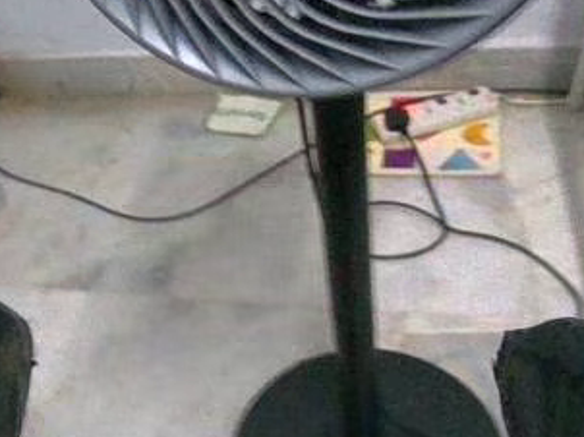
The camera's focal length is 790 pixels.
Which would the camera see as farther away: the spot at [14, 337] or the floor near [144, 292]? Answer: The floor near [144, 292]
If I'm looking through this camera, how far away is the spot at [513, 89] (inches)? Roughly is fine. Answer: 49 inches
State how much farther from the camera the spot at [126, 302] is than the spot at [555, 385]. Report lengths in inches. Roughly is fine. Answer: 37 inches
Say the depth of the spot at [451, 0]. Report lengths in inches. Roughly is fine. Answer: 14 inches
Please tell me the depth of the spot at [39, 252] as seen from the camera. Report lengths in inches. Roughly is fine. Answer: 44 inches
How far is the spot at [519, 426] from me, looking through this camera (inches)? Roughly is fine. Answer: 4 inches
